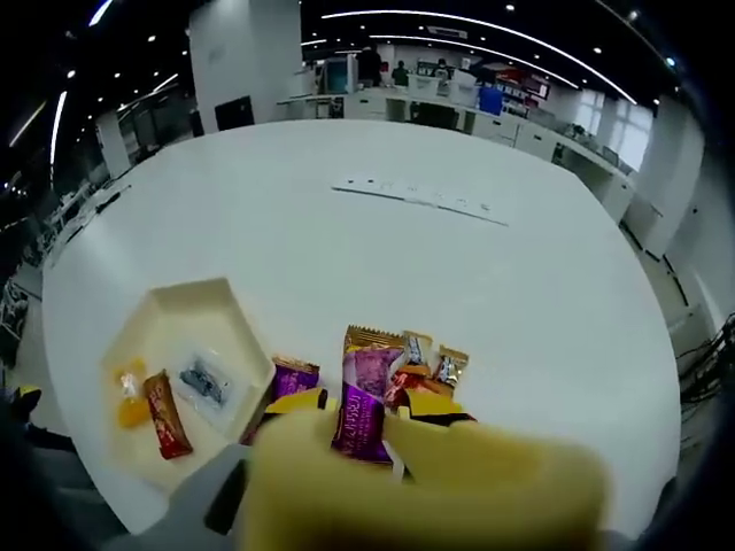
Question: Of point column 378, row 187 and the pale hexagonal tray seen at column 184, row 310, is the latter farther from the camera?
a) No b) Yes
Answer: a)

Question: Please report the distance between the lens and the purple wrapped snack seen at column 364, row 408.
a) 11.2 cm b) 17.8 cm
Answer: a)

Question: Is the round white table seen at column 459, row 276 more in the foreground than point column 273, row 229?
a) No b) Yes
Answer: b)

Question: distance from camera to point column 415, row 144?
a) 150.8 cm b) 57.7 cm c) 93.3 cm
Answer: b)

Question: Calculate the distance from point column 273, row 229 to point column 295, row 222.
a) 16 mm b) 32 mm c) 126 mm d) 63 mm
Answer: b)

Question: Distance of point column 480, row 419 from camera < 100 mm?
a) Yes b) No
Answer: b)

